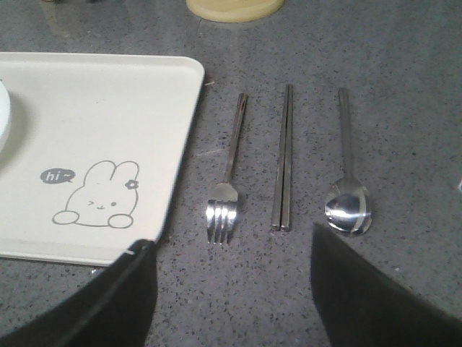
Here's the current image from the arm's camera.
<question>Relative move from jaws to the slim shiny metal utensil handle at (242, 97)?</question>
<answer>Right by 0.010 m, then up by 0.004 m, then forward by 0.291 m.</answer>
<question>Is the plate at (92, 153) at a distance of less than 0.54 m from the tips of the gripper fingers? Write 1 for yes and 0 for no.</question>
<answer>1</answer>
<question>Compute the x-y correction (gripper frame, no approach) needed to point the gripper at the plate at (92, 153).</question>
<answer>Left by 0.136 m, then down by 0.039 m.</answer>
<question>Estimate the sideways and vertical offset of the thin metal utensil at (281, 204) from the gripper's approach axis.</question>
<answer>Right by 0.040 m, then down by 0.062 m.</answer>
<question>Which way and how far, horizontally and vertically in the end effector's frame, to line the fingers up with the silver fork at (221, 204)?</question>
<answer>Left by 0.010 m, then down by 0.063 m.</answer>
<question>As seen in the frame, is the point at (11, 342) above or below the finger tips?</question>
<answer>Below.</answer>
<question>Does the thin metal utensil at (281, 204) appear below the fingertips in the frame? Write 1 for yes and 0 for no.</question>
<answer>0.</answer>
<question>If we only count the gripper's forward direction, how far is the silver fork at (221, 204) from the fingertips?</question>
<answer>About 0.166 m.</answer>
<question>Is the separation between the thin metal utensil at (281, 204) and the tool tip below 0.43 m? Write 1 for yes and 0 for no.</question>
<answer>1</answer>
